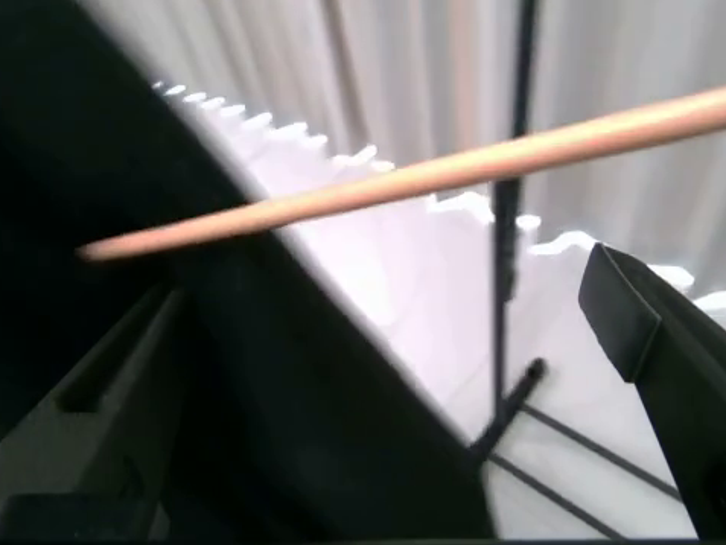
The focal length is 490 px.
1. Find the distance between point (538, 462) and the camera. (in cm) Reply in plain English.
In this image, the depth of point (538, 462) is roughly 106.6 cm.
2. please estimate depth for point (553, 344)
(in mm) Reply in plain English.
From where the picture was taken, point (553, 344) is about 1238 mm away.
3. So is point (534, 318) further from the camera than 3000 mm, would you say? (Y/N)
N
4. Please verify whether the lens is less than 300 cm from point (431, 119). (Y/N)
Y
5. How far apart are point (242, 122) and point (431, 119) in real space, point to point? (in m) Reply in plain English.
The vector from point (242, 122) to point (431, 119) has a length of 1.086 m.
